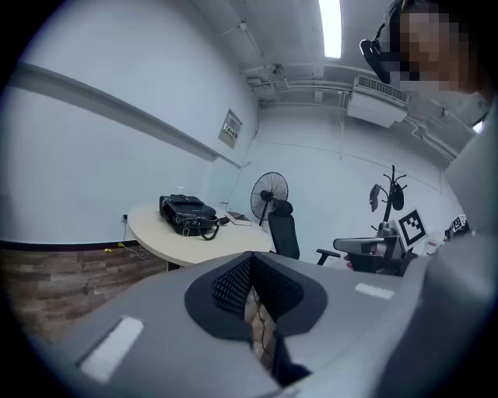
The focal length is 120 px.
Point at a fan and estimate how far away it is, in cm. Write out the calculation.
Location: (270, 186)
Endpoints: (252, 210), (283, 178)
Apparent span = √((283 − 252)² + (210 − 178)²) = 45 px
Physical span ≈ 72.8 cm
Distance = focal length × physical span ÷ apparent span = 120 × 72.8 ÷ 45 = 194.1 cm
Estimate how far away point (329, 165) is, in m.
1.74
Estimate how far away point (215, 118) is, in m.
1.46
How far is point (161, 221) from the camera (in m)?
0.53
